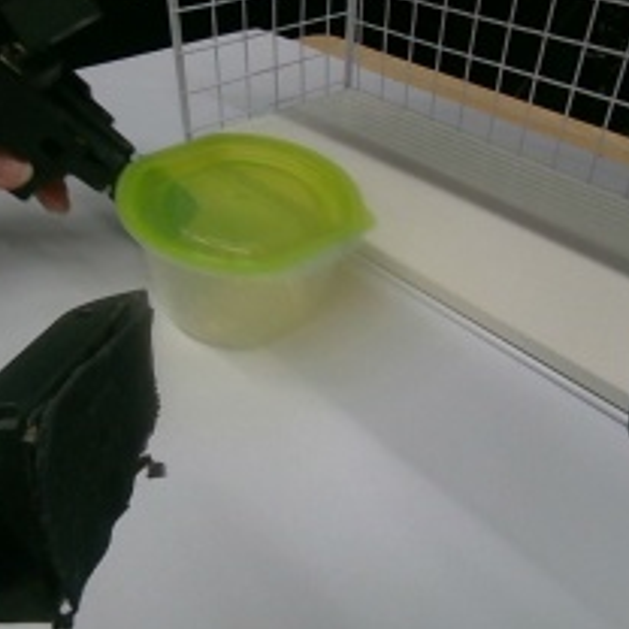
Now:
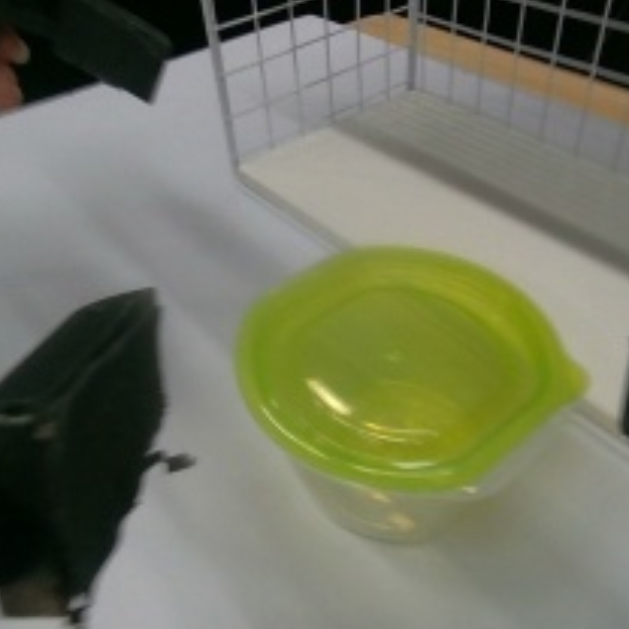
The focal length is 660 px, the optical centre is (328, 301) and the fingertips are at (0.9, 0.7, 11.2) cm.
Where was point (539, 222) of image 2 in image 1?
[454, 190]
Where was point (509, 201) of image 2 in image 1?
[429, 174]
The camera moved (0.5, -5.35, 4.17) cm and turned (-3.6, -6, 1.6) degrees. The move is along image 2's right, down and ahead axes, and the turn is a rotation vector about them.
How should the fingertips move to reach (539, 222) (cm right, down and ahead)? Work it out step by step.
Match in image 1: (454, 190)
Lens distortion: small
Without the rotation = (454, 190) rotated by (3.6, 6, -1.6) degrees = (526, 139)
Shift in y = 139 − 222 = -83 px
Pixels from centre = 139 − 301 = -162 px
Depth = (focal length × move down − pixels from centre × move ahead) / shift = (660 × (-5.35) − (-162) × 4.17) / (-83) = (-3531 − (-675.54)) / (-83) = -2855.46 / (-83) = 34.4 cm
Right of the camera = (x − centre x) × depth / focal length = (539 − 328) × 34.4 / 660 = 11.0 cm
Down from the camera = (y − centre y) × depth / focal length = (222 − 301) × 34.4 / 660 = -4.1 cm
From the fingertips = (right, down, depth) − fingertips = (11.0, -4.1, 34.4) − (0.9, 0.7, 11.2) = (10.1, -4.8, 23.2) cm
Between the fingers? no
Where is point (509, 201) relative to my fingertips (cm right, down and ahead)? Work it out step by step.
Match in image 1: (429, 174)
Lens distortion: small
Without the rotation = (429, 174) rotated by (3.6, 6, -1.6) degrees = (499, 123)
Shift in y = 123 − 201 = -78 px
Pixels from centre = 123 − 301 = -178 px
Depth = (focal length × move down − pixels from centre × move ahead) / shift = (660 × (-5.35) − (-178) × 4.17) / (-78) = (-3531 − (-742.26)) / (-78) = -2788.74 / (-78) = 35.8 cm
Right of the camera = (x − centre x) × depth / focal length = (509 − 328) × 35.8 / 660 = 9.8 cm
Down from the camera = (y − centre y) × depth / focal length = (201 − 301) × 35.8 / 660 = -5.4 cm
From the fingertips = (right, down, depth) − fingertips = (9.8, -5.4, 35.8) − (0.9, 0.7, 11.2) = (8.9, -6.1, 24.6) cm
Between the fingers? no
